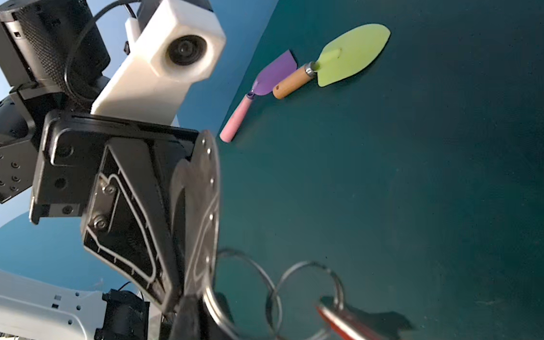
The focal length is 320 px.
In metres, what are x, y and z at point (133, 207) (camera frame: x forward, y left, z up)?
(0.150, 0.068, -0.017)

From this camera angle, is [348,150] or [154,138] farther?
[348,150]

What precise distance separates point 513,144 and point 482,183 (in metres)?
0.032

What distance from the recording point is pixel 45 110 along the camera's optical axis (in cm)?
20.0

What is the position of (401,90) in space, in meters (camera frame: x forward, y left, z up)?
(0.362, -0.127, 0.079)

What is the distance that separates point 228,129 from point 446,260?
0.425 metres

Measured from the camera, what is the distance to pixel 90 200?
0.164 meters

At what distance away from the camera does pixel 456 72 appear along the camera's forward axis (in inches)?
12.67

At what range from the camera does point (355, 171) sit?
1.231 ft

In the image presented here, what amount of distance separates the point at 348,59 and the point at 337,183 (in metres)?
0.148

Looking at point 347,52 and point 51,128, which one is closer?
point 51,128

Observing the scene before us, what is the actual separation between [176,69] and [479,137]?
248 mm

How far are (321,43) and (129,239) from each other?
0.433m

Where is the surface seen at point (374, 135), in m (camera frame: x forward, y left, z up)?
(0.372, -0.102, 0.037)

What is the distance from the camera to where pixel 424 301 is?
11.25 inches

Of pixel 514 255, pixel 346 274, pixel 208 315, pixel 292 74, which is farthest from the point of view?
pixel 292 74

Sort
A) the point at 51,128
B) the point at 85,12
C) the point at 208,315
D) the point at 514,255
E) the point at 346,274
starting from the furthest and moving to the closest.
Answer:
the point at 346,274, the point at 514,255, the point at 85,12, the point at 51,128, the point at 208,315

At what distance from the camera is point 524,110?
27.3cm

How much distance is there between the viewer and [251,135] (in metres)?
0.592

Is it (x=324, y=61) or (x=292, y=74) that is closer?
(x=324, y=61)

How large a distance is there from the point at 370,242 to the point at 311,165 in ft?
0.412

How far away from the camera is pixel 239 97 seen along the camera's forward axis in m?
0.703

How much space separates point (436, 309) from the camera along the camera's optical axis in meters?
0.279
